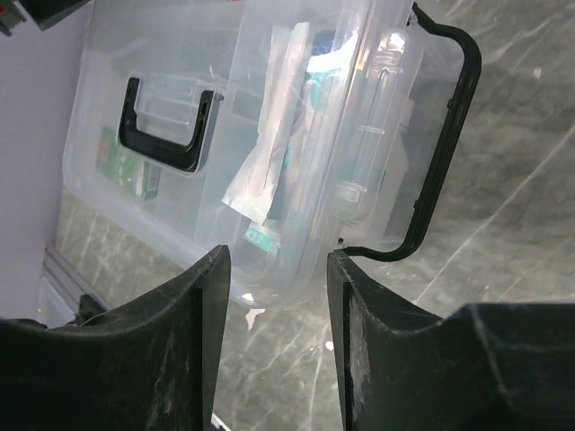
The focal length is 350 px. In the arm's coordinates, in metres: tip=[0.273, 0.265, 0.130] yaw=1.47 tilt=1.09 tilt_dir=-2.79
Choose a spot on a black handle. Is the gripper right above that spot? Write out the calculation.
Black handle: pixel (182, 157)
Going straight down, the gripper lands at: (286, 252)
Error right in the picture ≈ -0.053 m
Error up in the picture ≈ 0.044 m
Picture right, in the arm's axes = (cos(yaw), sin(yaw)) = (cos(1.47), sin(1.47)) = (0.101, 0.995)
Picture up, in the arm's axes = (-sin(yaw), cos(yaw)) = (-0.995, 0.101)
Move = error right × picture right + error up × picture up = -0.053 × (0.101, 0.995) + 0.044 × (-0.995, 0.101) = (-0.049, -0.048) m
Goal = tip + move = (0.273, 0.265) + (-0.049, -0.048) = (0.224, 0.217) m
Distance to move = √((-0.049)² + (-0.048)²) = 0.069 m
Lined up (within 0.02 m)? 0.069 ≥ 0.02, so no
